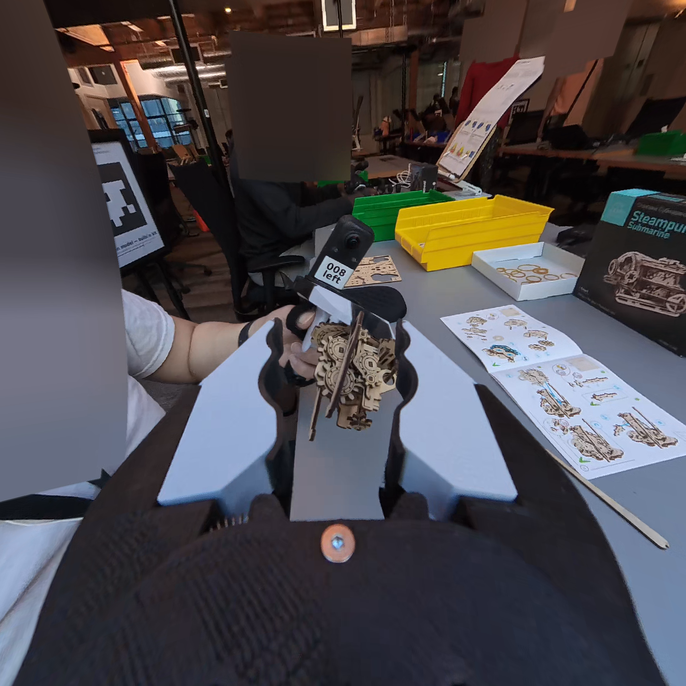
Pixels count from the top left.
**Question:** Estimate, in the real 3D scene, the distance from point (293, 215) to point (509, 549). In millimetres, please. Just the number.
**Answer:** 1173

**Question:** whats closer to the camera point (293, 215) or point (158, 360)
**Answer:** point (158, 360)

**Question:** How far away does point (239, 243) sit from the point where this was shot in millimetres? Just the number.
**Answer:** 1348

**Question:** From where this photo was taken, how far away is point (509, 549) in millimetres? Just the number.
**Answer:** 53

